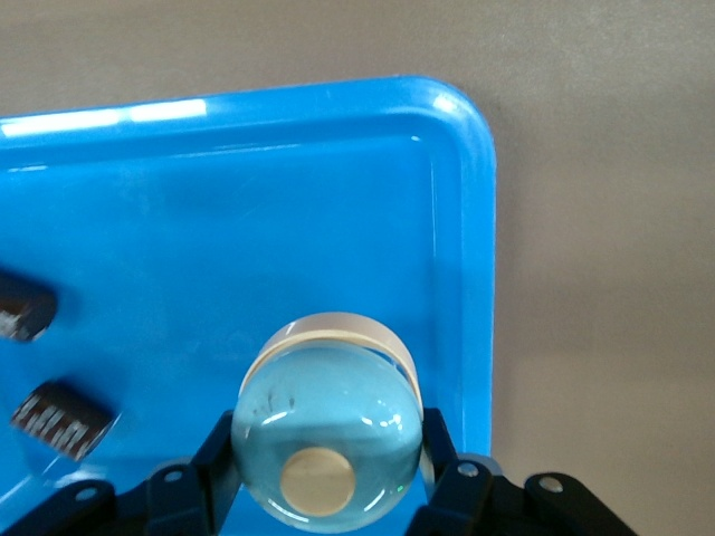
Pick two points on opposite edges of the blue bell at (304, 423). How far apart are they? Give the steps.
Actual span ≈ 5.6 cm
Opposite edges: (232, 423), (422, 423)
Span in the image = 422 − 232 = 190 px
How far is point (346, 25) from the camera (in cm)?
19.3
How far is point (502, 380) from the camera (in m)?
0.24
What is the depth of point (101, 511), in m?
0.10
